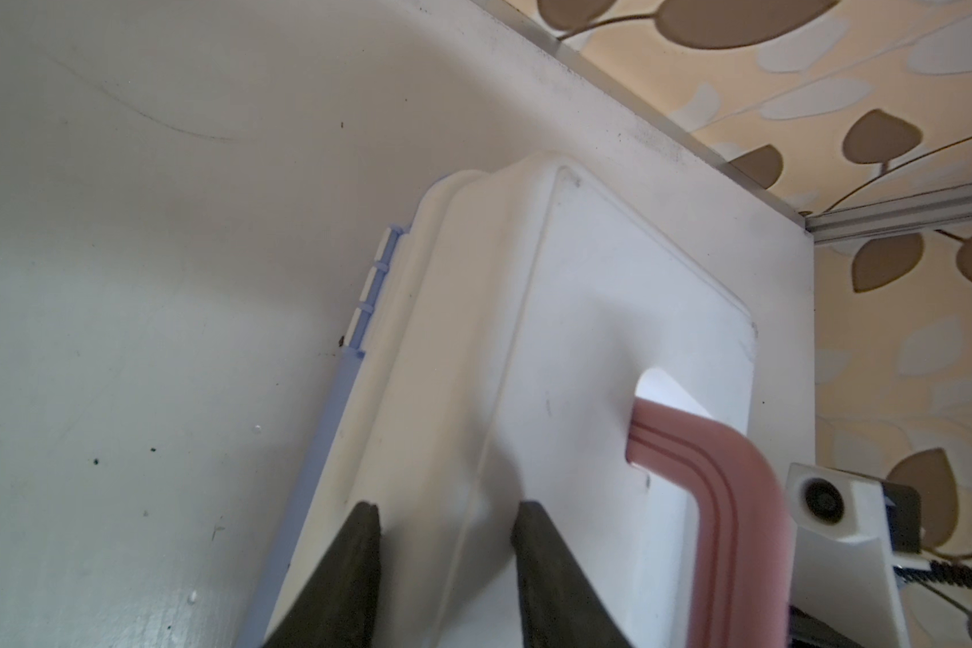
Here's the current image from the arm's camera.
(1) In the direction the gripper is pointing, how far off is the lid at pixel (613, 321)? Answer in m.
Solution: ~0.035 meters
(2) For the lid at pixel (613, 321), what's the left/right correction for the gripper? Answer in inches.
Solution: right: 1.9 inches
